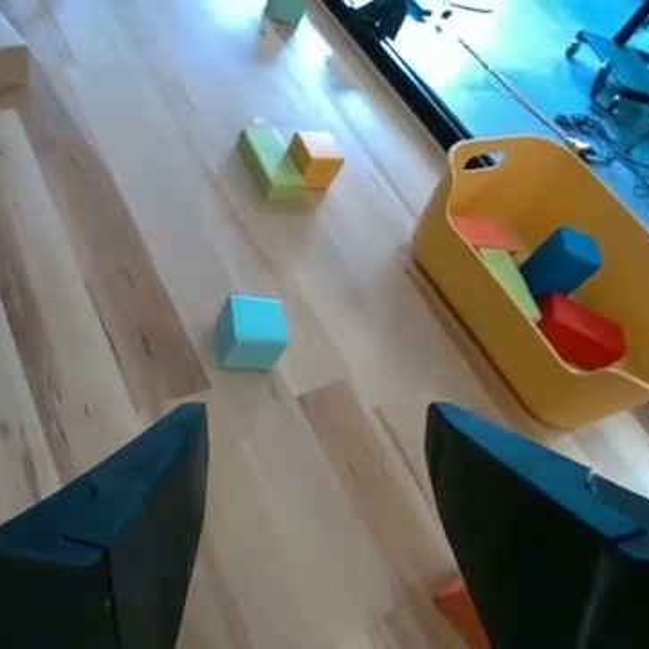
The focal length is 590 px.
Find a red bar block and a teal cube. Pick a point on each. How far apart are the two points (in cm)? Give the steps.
Red bar block: at (457, 613), depth ≈ 27.8 cm
Teal cube: at (251, 330), depth ≈ 30.5 cm
Offset across the image ≈ 16.7 cm
Depth offset = 30.5 − 27.8 = 2.7 cm
Straight-line distance = √(offset across the image² + depth offset²) = √(16.7² + 2.7²) = 16.9 cm
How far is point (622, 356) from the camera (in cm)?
40.4
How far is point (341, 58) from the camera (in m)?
0.573
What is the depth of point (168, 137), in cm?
41.5
